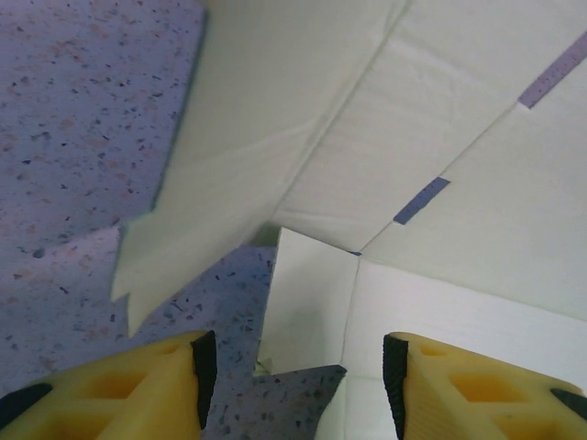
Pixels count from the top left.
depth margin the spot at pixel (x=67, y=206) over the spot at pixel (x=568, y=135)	3 centimeters
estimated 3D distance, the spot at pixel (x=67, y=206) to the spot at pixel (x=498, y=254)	15 centimeters
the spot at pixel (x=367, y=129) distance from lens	8 centimeters
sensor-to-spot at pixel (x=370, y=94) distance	7 centimeters
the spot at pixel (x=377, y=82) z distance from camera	7 centimeters
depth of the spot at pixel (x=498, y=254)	13 centimeters
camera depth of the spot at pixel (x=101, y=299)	12 centimeters
